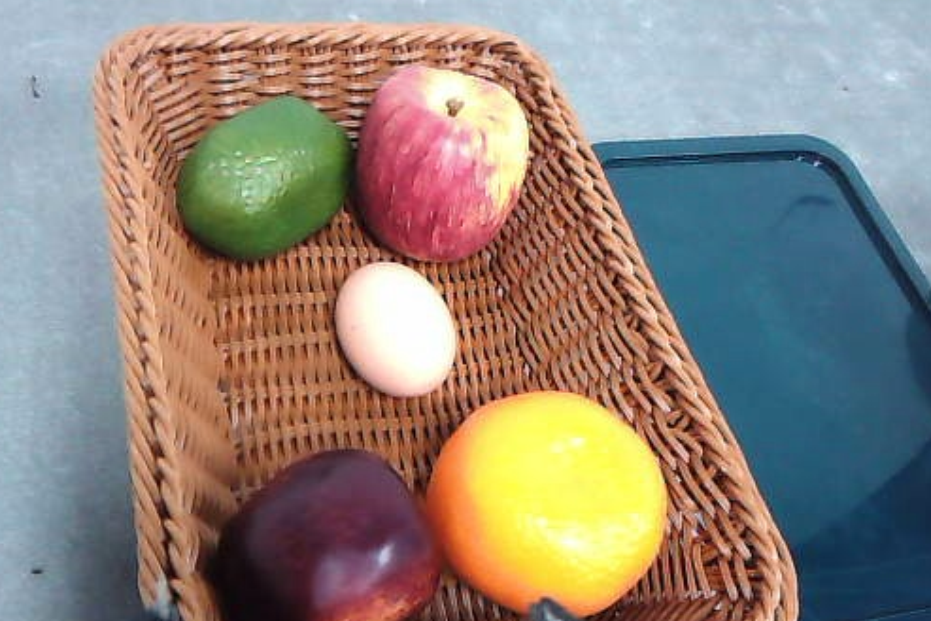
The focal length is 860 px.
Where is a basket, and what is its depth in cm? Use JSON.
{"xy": [176, 444], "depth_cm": 26.5}
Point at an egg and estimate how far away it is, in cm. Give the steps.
Location: (393, 331)
Edges: (395, 263), (395, 397)
Size in pixels = 397 − 263 = 134 px
Actual size ≈ 5.2 cm
Distance from the camera = focal length × actual size / size in pixels = 860 × 5.2 / 134 = 33.4 cm
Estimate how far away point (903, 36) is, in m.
0.561
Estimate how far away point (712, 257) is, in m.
0.423
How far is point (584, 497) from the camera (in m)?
0.264
